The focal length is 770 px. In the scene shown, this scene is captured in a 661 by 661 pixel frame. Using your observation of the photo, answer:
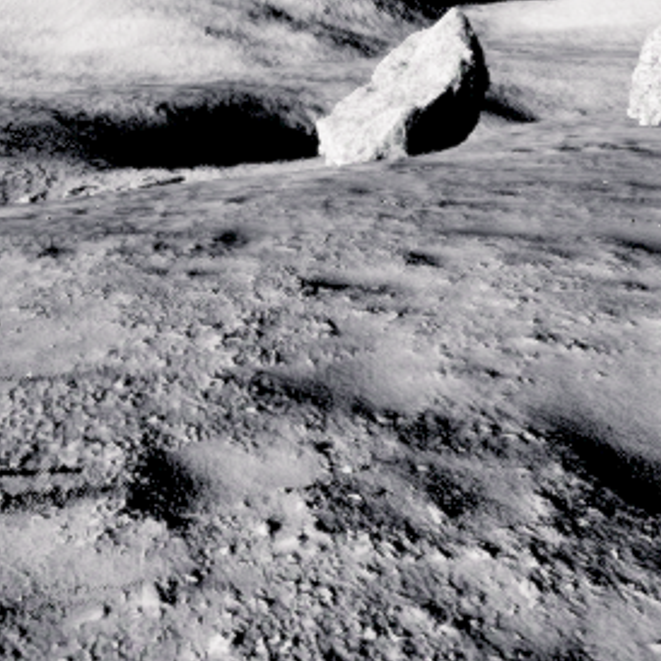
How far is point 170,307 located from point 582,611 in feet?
14.2

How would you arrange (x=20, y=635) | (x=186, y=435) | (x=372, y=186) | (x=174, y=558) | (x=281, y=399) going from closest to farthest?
(x=20, y=635) → (x=174, y=558) → (x=186, y=435) → (x=281, y=399) → (x=372, y=186)

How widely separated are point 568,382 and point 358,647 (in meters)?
2.30

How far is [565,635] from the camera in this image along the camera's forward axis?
91.1 inches

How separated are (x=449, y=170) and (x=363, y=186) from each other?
243 centimetres

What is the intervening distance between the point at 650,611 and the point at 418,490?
41.4 inches

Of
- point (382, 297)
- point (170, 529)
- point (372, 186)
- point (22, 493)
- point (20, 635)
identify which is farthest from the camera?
point (372, 186)

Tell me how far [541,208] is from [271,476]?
660 cm

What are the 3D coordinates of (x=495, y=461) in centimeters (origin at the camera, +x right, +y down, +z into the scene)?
(74, 59, 339)

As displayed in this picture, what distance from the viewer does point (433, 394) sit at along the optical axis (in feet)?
13.6

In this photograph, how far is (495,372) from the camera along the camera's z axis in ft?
14.3

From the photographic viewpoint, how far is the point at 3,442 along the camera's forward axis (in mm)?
3913

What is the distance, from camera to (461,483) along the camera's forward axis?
3.23m

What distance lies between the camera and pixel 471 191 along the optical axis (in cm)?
1095

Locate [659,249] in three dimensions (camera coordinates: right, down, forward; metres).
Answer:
(2.84, -0.68, 6.66)

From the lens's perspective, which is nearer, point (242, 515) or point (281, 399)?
point (242, 515)

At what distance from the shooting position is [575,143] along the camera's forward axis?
670 inches

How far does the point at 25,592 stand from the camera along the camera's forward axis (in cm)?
269

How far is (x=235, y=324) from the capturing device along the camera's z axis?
555cm

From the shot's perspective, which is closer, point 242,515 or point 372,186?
point 242,515

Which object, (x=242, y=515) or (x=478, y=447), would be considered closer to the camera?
(x=242, y=515)

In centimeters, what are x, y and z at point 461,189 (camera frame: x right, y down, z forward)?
(191, -202, 1129)

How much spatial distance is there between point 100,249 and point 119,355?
360cm
